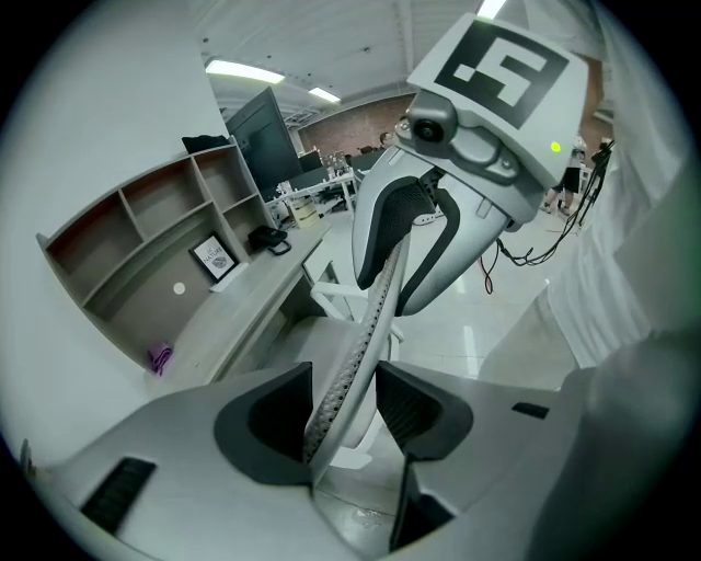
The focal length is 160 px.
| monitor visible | Yes |
